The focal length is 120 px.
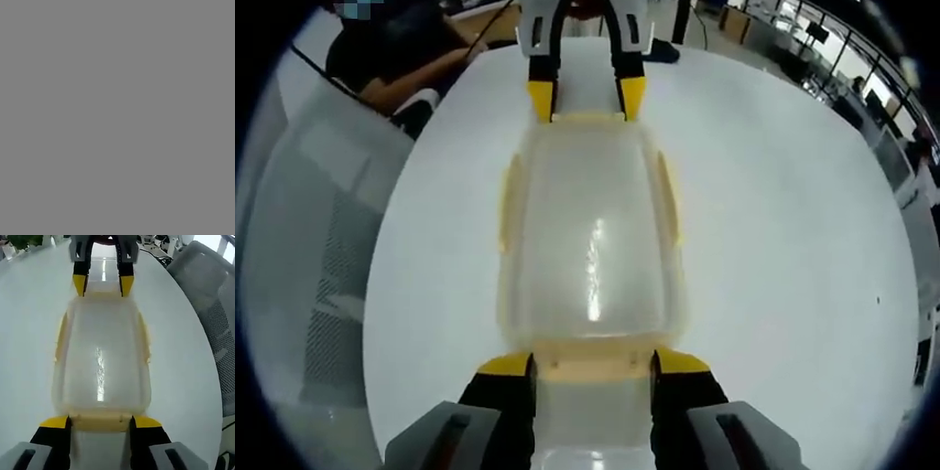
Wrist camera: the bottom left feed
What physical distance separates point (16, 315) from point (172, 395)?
0.981ft

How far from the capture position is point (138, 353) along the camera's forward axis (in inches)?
5.89

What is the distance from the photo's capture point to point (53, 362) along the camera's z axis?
13.6cm

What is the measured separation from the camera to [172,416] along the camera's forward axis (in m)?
0.128

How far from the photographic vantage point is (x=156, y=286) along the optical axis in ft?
0.800

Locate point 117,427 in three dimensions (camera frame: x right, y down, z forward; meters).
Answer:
(0.002, 0.075, 0.108)

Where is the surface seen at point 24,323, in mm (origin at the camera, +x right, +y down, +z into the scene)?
(-158, -53, 164)

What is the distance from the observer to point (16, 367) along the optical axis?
130mm

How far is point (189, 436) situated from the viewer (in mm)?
116

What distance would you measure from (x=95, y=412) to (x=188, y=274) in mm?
414

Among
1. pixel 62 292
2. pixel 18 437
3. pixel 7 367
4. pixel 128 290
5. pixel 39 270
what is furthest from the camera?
pixel 39 270

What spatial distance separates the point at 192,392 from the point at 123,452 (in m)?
0.120

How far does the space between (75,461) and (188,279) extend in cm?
46.5

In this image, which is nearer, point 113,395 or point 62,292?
point 113,395

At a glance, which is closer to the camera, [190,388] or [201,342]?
[190,388]

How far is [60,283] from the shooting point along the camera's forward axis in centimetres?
22.0

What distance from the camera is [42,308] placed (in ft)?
0.596

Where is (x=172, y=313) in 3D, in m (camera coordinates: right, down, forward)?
(0.105, -0.073, 0.207)

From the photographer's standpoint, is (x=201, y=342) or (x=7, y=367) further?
(x=201, y=342)

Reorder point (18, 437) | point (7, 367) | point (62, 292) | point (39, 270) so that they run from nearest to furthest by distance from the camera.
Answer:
point (18, 437) < point (7, 367) < point (62, 292) < point (39, 270)

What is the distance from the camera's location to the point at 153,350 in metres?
0.163

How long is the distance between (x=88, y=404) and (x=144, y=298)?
200mm

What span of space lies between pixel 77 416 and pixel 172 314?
222 millimetres
